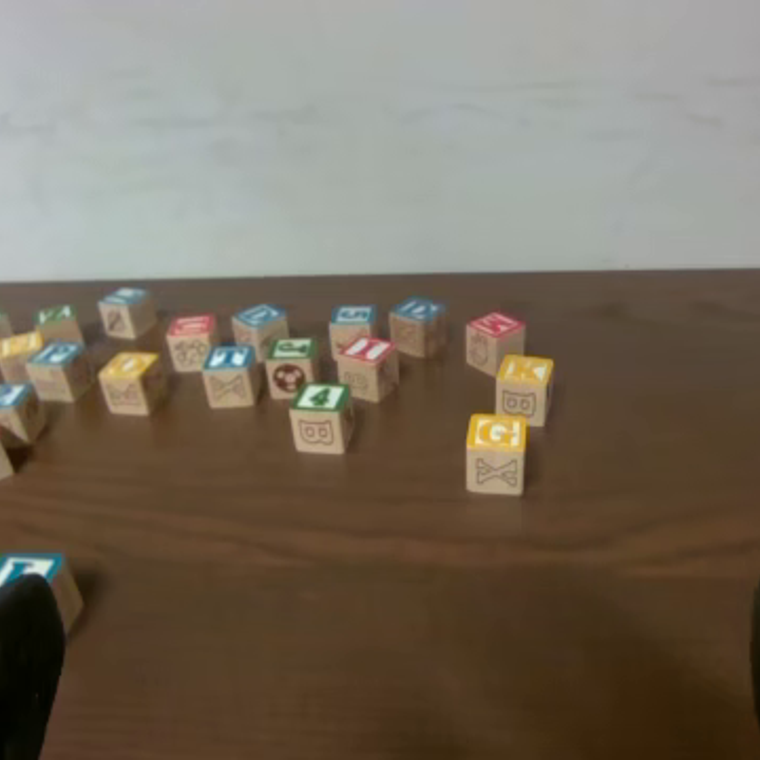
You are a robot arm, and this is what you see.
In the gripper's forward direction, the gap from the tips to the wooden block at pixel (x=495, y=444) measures 23 cm.
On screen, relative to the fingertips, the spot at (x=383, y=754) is lower.
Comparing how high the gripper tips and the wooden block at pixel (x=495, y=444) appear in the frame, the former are lower.
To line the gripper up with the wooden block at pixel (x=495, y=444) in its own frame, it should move 5 cm to the right and 11 cm down.
